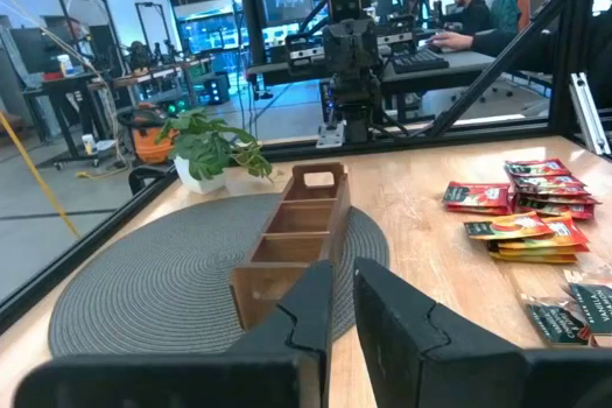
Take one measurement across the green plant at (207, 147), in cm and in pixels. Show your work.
Physical size ≈ 17.9 cm
Edges: (164, 125), (261, 176)
Size in pixels = √((261 − 164)² + (176 − 125)²) = 110 px
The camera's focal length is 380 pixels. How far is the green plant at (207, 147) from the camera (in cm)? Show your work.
Distance = focal length × physical size / size in pixels = 380 × 17.9 / 110 = 61.8 cm
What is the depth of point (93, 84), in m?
4.131
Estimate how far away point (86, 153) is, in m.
4.504
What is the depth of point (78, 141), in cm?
466.0
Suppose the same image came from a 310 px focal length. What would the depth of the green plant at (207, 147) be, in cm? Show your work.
Distance = focal length × physical size / size in pixels = 310 × 17.9 / 110 = 50.4 cm
